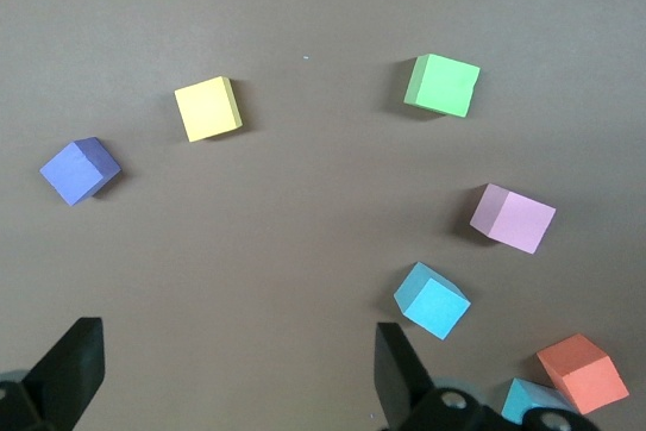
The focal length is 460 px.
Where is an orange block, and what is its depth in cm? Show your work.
Pixel: (581, 370)
Edge pixels: (556, 387), (610, 359)
Apparent size = √((610 - 556)² + (387 - 359)²) = 61 px
True size ≈ 7.3 cm
Depth = focal length × true size / apparent size = 460 × 7.3 / 61 = 55.0 cm
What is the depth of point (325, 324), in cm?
64.1
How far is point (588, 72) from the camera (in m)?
0.572
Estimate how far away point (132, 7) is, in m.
0.591
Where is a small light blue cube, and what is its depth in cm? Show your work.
Pixel: (427, 297)
Edge pixels: (416, 322), (446, 279)
Apparent size = √((446 - 416)² + (322 - 279)²) = 52 px
True size ≈ 6.6 cm
Depth = focal length × true size / apparent size = 460 × 6.6 / 52 = 58.4 cm
